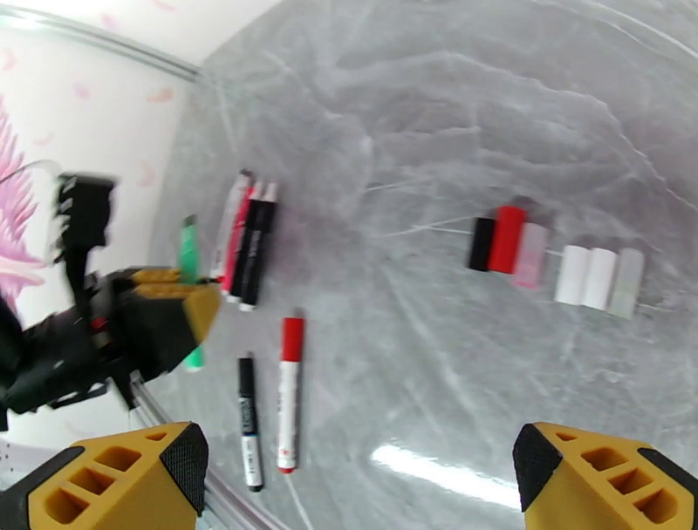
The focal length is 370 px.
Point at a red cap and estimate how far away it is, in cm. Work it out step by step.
Pixel: (294, 326)
Edges: (292, 361), (294, 317)
Size in pixels = sqrt((294 - 292)^2 + (361 - 317)^2) = 44 px
Physical size ≈ 3.7 cm
Depth = focal length * physical size / size in pixels = 370 * 3.7 / 44 = 31.1 cm
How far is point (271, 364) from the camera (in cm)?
33.9
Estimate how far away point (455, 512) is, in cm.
19.8
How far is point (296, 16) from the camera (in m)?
0.436
